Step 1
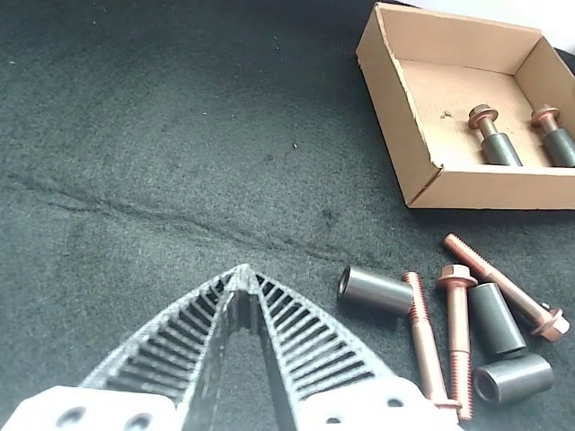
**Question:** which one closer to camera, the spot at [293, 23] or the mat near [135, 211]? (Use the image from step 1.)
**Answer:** the mat near [135, 211]

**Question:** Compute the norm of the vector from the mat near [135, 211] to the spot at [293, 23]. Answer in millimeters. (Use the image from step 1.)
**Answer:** 207 mm

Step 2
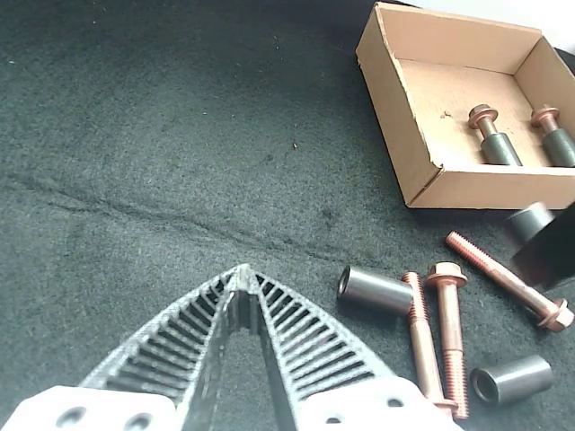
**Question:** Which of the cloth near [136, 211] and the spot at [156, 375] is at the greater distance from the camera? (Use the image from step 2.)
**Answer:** the cloth near [136, 211]

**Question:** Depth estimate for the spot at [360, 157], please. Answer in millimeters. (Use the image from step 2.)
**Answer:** 262 mm

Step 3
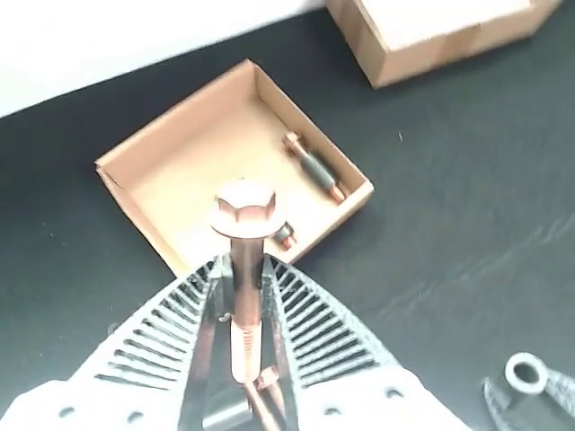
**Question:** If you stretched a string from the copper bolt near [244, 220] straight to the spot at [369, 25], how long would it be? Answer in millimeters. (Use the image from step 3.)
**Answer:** 369 mm

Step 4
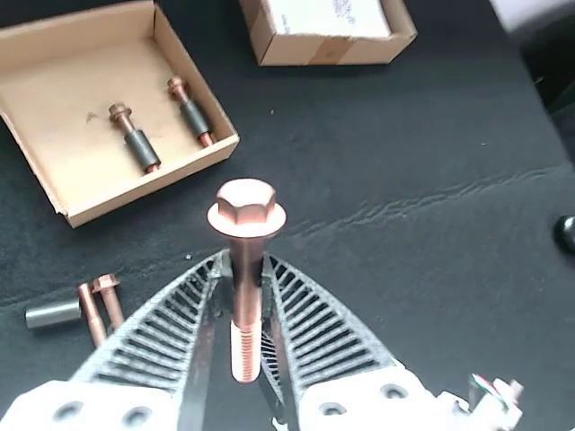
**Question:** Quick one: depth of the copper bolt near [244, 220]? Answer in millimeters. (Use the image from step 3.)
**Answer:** 122 mm

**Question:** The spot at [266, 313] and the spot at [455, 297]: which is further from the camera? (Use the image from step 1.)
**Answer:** the spot at [455, 297]

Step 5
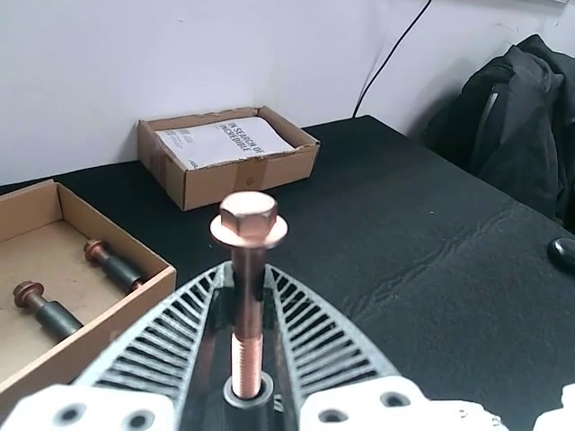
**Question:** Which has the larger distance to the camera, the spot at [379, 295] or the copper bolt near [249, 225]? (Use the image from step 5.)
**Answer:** the spot at [379, 295]

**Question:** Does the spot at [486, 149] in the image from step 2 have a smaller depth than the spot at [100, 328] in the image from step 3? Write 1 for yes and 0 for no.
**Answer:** 1

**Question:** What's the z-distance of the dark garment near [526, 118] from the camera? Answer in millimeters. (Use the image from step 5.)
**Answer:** 1037 mm

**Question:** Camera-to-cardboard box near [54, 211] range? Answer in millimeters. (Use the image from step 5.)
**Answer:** 458 mm

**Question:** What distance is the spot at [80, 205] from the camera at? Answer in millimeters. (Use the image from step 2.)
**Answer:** 197 mm

